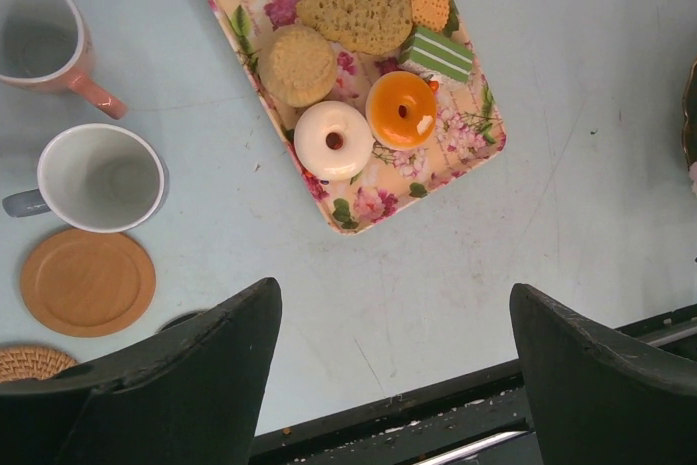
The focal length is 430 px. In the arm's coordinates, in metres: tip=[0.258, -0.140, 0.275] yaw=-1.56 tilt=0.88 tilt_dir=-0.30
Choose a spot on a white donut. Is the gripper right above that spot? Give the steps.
White donut: at (332, 119)
Spot straight below the gripper: (295, 244)
Error right in the picture ≈ 0.028 m
Error up in the picture ≈ 0.110 m
Picture right, in the arm's axes = (cos(yaw), sin(yaw)) = (cos(-1.56), sin(-1.56)) = (0.011, -1.000)
Picture up, in the arm's axes = (-sin(yaw), cos(yaw)) = (1.000, 0.011)
Move = error right * picture right + error up * picture up = 0.028 * (0.011, -1.000) + 0.110 * (1.000, 0.011) = (0.110, -0.027) m
Target = tip + move = (0.258, -0.140) + (0.110, -0.027) = (0.368, -0.167) m
Distance to move = sqrt(0.110^2 + (-0.027)^2) = 0.113 m
Lined up (within 0.02 m)? 0.113 >= 0.02, so no
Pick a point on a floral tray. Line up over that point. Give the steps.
Floral tray: at (403, 175)
Spot straight below the gripper: (295, 244)
Error right in the picture ≈ 0.106 m
Error up in the picture ≈ 0.067 m
Picture right, in the arm's axes = (cos(yaw), sin(yaw)) = (cos(-1.56), sin(-1.56)) = (0.011, -1.000)
Picture up, in the arm's axes = (-sin(yaw), cos(yaw)) = (1.000, 0.011)
Move = error right * picture right + error up * picture up = 0.106 * (0.011, -1.000) + 0.067 * (1.000, 0.011) = (0.068, -0.105) m
Target = tip + move = (0.258, -0.140) + (0.068, -0.105) = (0.326, -0.245) m
Distance to move = sqrt(0.068^2 + (-0.105)^2) = 0.125 m
Lined up to begin with (within 0.02 m)? 0.125 >= 0.02, so no
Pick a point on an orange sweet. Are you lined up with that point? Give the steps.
Orange sweet: at (400, 100)
Spot straight below the gripper: (295, 244)
Error right in the picture ≈ 0.090 m
Error up in the picture ≈ 0.130 m
Picture right, in the arm's axes = (cos(yaw), sin(yaw)) = (cos(-1.56), sin(-1.56)) = (0.011, -1.000)
Picture up, in the arm's axes = (-sin(yaw), cos(yaw)) = (1.000, 0.011)
Move = error right * picture right + error up * picture up = 0.090 * (0.011, -1.000) + 0.130 * (1.000, 0.011) = (0.131, -0.089) m
Target = tip + move = (0.258, -0.140) + (0.131, -0.089) = (0.389, -0.229) m
Distance to move = sqrt(0.131^2 + (-0.089)^2) = 0.158 m
Lined up (within 0.02 m)? 0.158 >= 0.02, so no
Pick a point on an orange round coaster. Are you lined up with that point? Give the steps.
Orange round coaster: at (88, 270)
Spot straight below the gripper: (295, 244)
Error right in the picture ≈ -0.163 m
Error up in the picture ≈ -0.015 m
Picture right, in the arm's axes = (cos(yaw), sin(yaw)) = (cos(-1.56), sin(-1.56)) = (0.011, -1.000)
Picture up, in the arm's axes = (-sin(yaw), cos(yaw)) = (1.000, 0.011)
Move = error right * picture right + error up * picture up = -0.163 * (0.011, -1.000) + (-0.015) * (1.000, 0.011) = (-0.017, 0.163) m
Target = tip + move = (0.258, -0.140) + (-0.017, 0.163) = (0.241, 0.023) m
Distance to move = sqrt((-0.017)^2 + 0.163^2) = 0.164 m
Lined up (within 0.02 m)? 0.164 >= 0.02, so no
